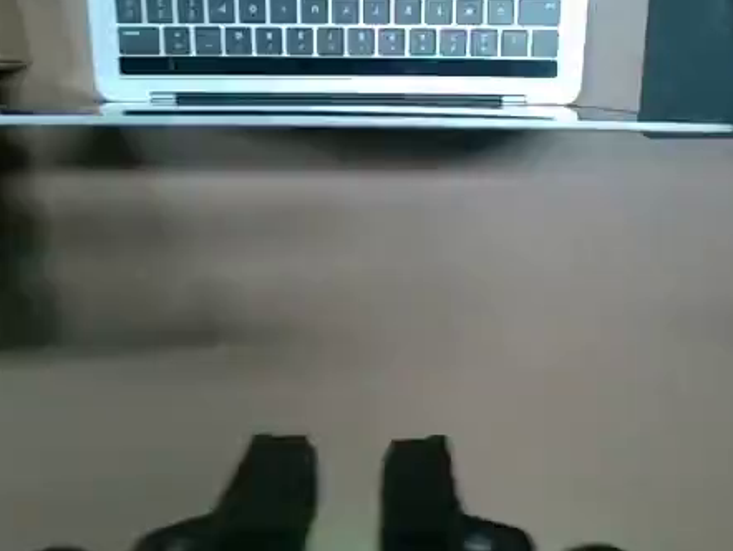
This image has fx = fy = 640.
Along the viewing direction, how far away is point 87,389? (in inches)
18.7 inches

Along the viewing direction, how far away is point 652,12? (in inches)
15.3 inches

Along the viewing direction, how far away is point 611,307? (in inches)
17.5 inches

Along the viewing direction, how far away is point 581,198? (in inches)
16.6 inches

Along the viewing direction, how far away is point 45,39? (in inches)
16.0 inches

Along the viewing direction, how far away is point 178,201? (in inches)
17.0 inches

